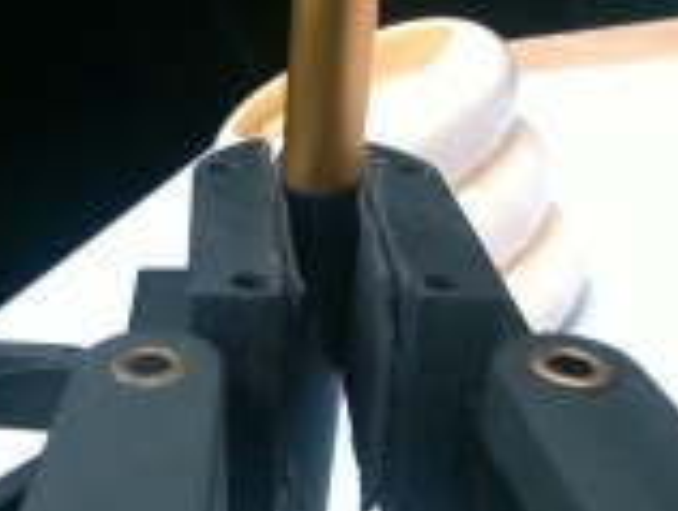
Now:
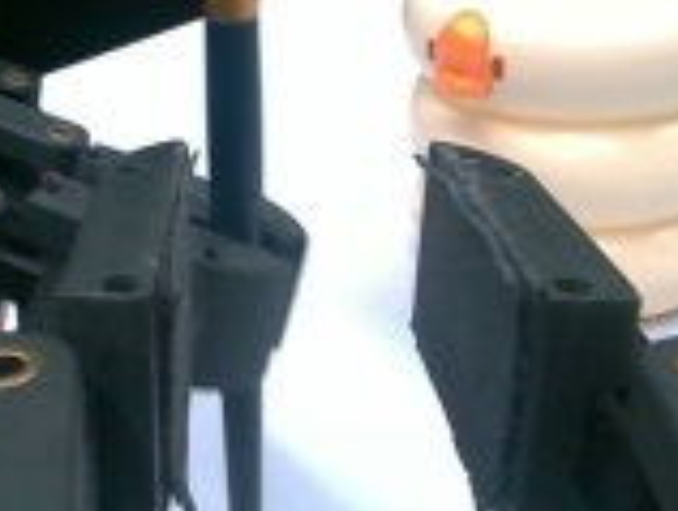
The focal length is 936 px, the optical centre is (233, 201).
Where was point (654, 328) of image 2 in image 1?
hidden
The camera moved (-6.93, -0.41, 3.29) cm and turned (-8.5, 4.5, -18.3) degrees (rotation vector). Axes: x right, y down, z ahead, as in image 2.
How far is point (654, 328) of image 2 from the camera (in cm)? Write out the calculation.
Same point in image 1: hidden, so can't triangulate
Depth ≈ 26.4 cm
